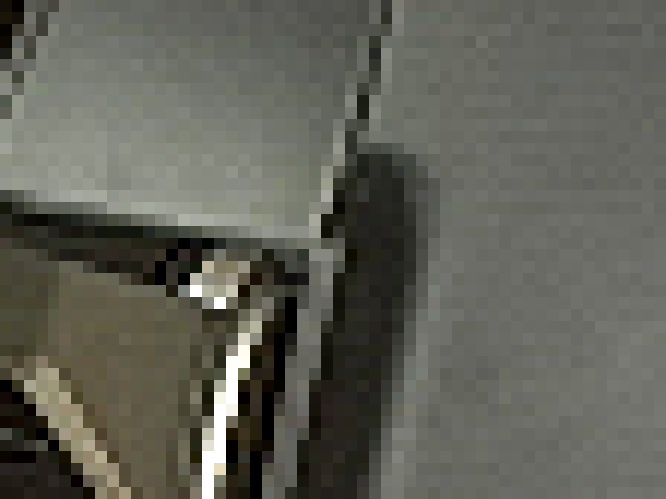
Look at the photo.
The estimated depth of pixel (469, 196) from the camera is 0.41 m.
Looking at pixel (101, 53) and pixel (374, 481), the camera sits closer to pixel (374, 481).
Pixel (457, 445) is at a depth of 0.39 m.
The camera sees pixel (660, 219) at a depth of 0.41 m.
